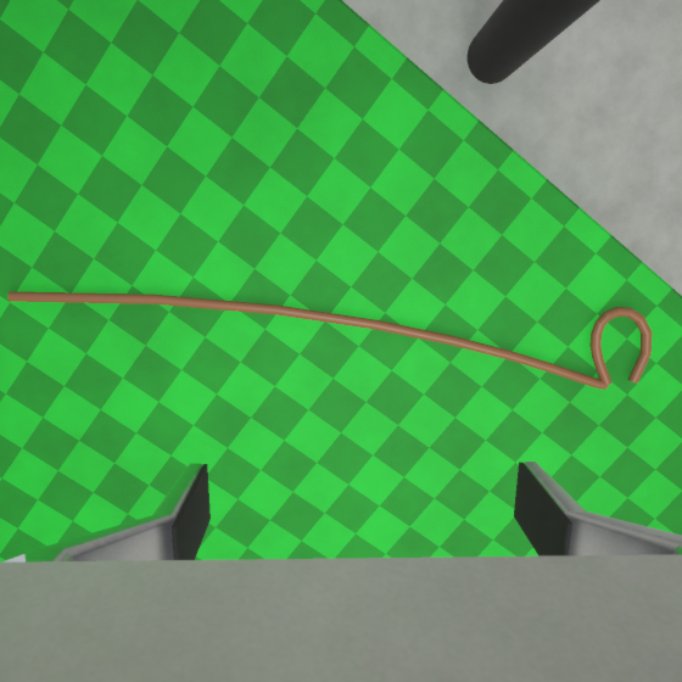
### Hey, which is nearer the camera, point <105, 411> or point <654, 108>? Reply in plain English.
Point <105, 411> sits closer.

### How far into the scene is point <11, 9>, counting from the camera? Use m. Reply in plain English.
Approximately 0.290 metres.

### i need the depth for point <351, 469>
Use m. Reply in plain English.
Depth: 0.360 metres.

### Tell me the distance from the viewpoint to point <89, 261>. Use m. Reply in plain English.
Point <89, 261> sits about 0.323 metres away.

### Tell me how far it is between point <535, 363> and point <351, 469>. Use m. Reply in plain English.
I get 0.147 metres.

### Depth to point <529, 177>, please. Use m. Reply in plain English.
The depth is 0.317 metres.

